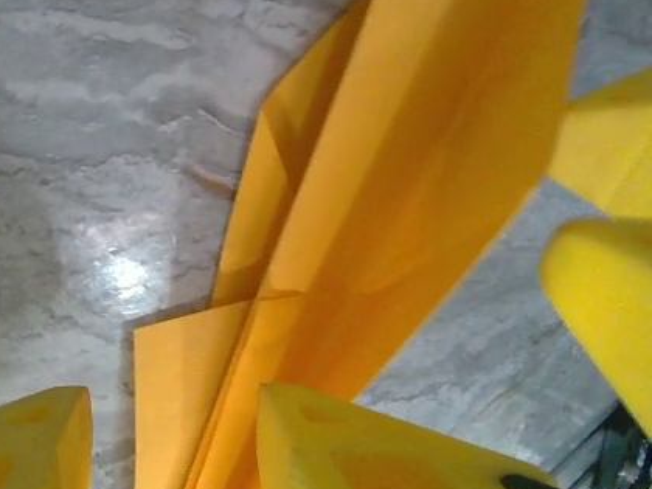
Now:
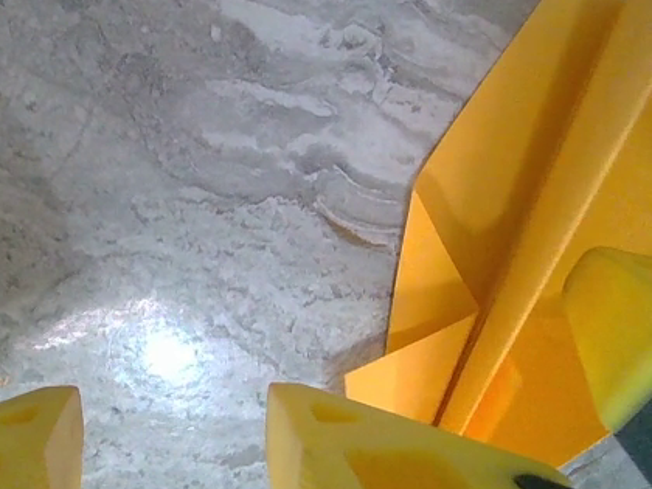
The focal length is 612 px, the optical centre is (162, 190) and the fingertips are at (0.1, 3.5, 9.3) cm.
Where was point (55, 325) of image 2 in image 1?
out of view
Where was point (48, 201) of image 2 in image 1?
out of view
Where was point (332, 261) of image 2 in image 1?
[208, 224]
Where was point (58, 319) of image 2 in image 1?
out of view
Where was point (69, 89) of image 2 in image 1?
out of view
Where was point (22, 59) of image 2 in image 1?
out of view
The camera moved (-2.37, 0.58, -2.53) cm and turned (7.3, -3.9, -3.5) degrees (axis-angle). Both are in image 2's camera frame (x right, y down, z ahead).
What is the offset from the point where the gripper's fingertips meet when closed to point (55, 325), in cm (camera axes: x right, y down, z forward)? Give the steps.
In image 1: out of view, so can't triangulate
Estimated depth ≈ 10.9 cm
Right of the camera = (x - centre x) * depth / focal length = (55 - 162) * 10.9 / 612 = -1.9 cm
Down from the camera = (y - centre y) * depth / focal length = (325 - 190) * 10.9 / 612 = 2.4 cm
From the fingertips = (right, down, depth) - fingertips = (-1.9, 2.4, 10.9) - (0.1, 3.5, 9.3) = (-2.0, -1.1, 1.6) cm
If I closed now, would that point be between the fingertips? no
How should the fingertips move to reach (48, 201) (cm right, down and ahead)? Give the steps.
In image 1: out of view, so can't triangulate
Estimated depth ≈ 10.4 cm
Right of the camera = (x - centre x) * depth / focal length = (48 - 162) * 10.4 / 612 = -1.9 cm
Down from the camera = (y - centre y) * depth / focal length = (201 - 190) * 10.4 / 612 = 0.2 cm
From the fingertips = (right, down, depth) - fingertips = (-1.9, 0.2, 10.4) - (0.1, 3.5, 9.3) = (-2.0, -3.3, 1.1) cm
If I closed now, would that point be between the fingertips? no
